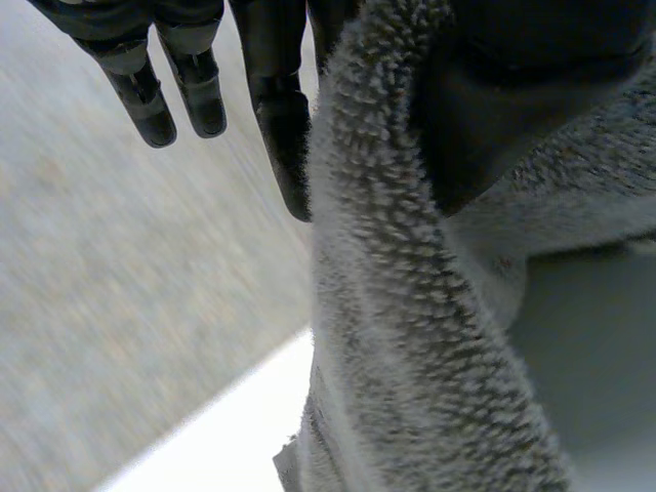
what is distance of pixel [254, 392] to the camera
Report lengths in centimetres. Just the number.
56.6
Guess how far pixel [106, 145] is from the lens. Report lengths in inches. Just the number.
22.9
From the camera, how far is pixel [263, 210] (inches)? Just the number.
26.2
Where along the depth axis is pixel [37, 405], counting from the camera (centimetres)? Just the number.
53.7
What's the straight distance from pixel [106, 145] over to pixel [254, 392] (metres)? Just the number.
0.417
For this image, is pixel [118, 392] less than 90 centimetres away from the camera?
yes
